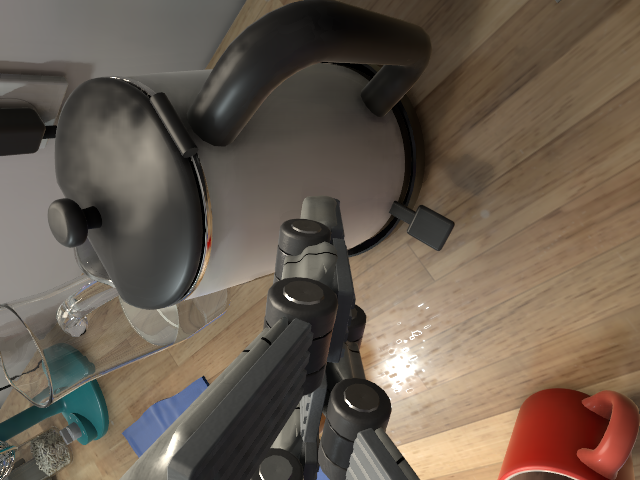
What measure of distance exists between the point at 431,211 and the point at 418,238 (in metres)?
0.023

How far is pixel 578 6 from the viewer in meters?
0.263

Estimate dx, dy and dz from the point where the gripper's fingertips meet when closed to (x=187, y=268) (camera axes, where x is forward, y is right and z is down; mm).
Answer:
(39, -58, -11)

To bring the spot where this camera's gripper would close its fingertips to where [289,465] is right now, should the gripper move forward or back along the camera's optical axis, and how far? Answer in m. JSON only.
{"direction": "back", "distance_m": 0.043}

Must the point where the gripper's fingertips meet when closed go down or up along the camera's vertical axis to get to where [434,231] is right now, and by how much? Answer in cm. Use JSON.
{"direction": "up", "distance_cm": 3.0}

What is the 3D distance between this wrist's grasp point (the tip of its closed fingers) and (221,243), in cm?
6.7

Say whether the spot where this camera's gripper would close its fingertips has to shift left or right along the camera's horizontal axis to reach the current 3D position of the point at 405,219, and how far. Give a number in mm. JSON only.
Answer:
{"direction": "right", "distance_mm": 68}

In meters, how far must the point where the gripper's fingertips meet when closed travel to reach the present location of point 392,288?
0.249

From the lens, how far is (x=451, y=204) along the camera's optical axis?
339 millimetres

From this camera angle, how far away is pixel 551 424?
0.950ft

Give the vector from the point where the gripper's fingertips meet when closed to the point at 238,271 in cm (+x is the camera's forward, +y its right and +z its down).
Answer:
(7.1, -4.1, -0.7)

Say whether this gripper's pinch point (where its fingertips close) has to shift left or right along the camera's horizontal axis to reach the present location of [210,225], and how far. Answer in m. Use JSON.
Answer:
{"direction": "left", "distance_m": 0.047}

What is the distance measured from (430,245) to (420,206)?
30 millimetres

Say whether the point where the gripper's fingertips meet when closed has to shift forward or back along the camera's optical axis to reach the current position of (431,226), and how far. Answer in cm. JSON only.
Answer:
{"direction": "forward", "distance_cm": 15.6}

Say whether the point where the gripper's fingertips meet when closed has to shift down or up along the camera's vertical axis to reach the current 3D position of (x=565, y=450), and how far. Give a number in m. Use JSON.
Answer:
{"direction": "down", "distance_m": 0.109}

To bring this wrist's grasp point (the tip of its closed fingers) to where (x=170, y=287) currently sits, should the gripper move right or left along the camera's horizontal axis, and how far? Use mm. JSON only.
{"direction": "left", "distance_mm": 69}

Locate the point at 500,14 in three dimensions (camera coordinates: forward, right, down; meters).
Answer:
(0.287, 0.124, -0.155)

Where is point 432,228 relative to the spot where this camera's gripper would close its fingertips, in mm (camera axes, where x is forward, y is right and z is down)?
(156, 85, -33)

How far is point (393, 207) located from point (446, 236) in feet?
0.149

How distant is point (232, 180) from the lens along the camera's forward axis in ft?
0.637
